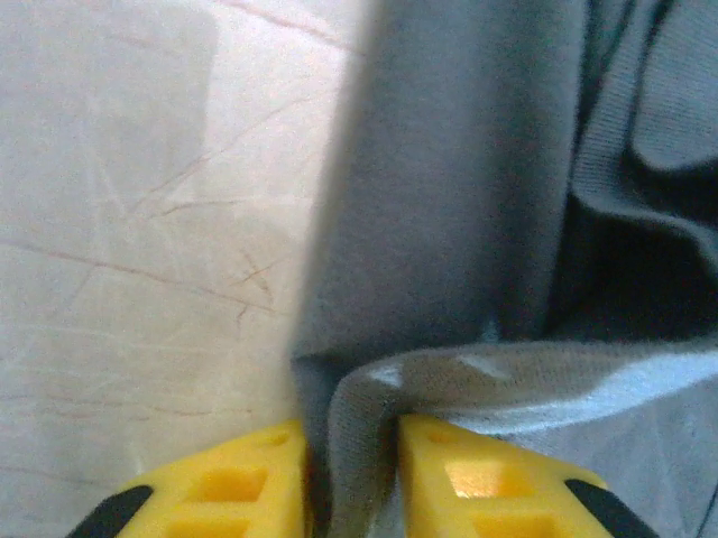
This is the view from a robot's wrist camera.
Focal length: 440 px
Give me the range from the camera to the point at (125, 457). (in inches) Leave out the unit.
2.8
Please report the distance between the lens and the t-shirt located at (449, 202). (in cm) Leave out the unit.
7.9
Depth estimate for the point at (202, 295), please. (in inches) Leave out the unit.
2.7
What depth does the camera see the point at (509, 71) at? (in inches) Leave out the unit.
3.1
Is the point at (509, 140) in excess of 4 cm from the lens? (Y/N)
Y.
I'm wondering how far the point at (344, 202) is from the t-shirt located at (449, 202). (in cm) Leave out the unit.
1.9
